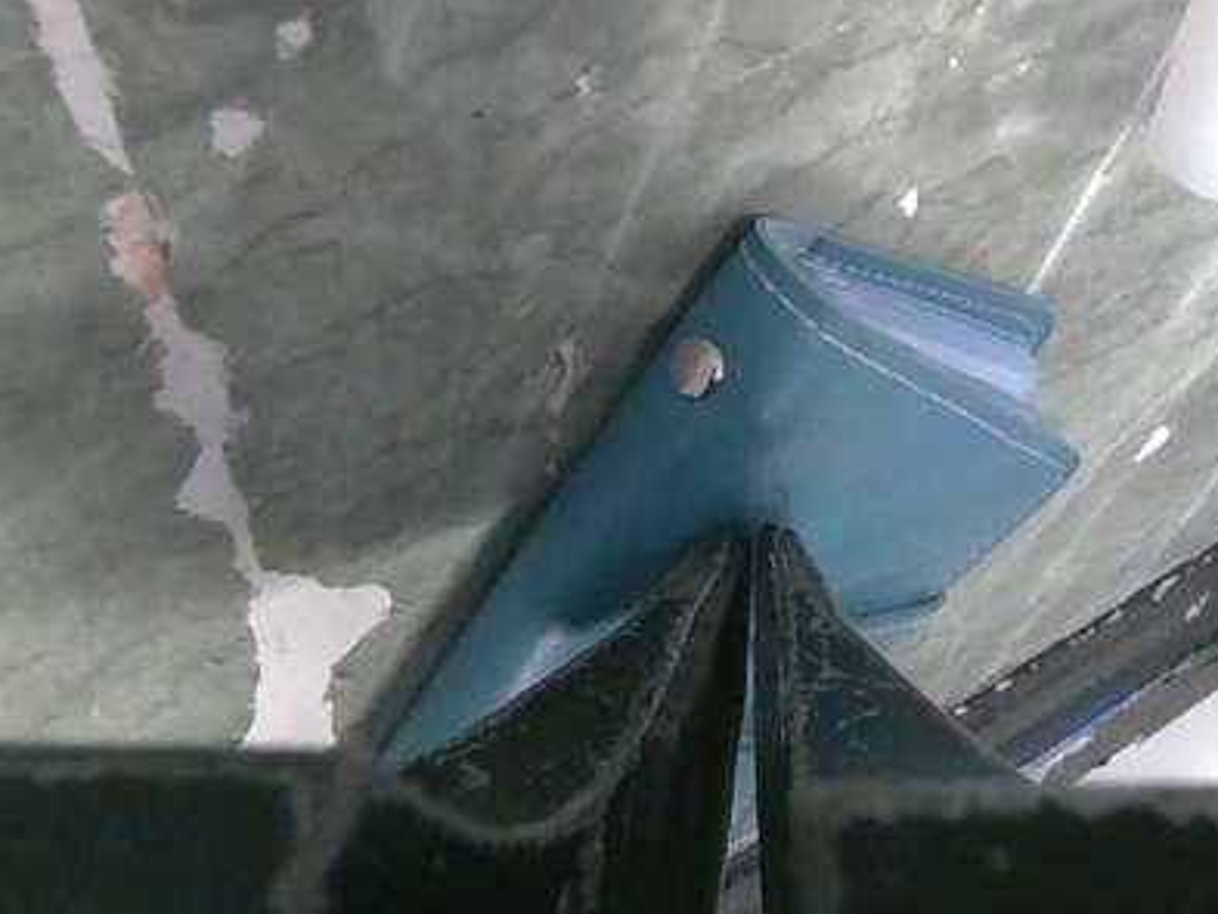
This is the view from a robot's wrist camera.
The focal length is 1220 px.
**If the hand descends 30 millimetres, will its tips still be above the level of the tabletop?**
No

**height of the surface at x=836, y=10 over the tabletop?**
0 millimetres

